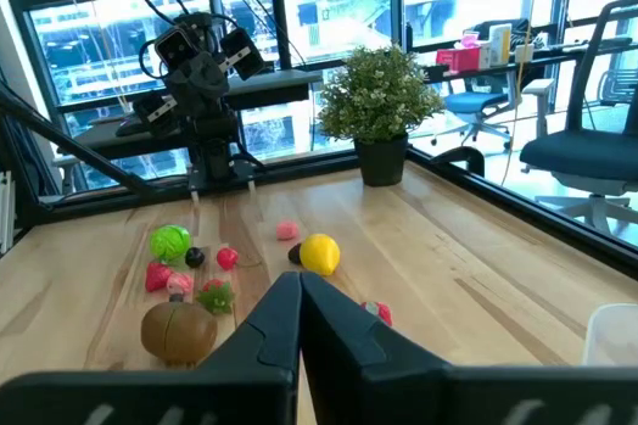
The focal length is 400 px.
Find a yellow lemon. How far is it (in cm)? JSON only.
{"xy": [320, 251], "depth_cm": 42.2}
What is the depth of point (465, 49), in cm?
249.3
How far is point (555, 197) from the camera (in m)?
2.176
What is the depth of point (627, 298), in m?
0.343
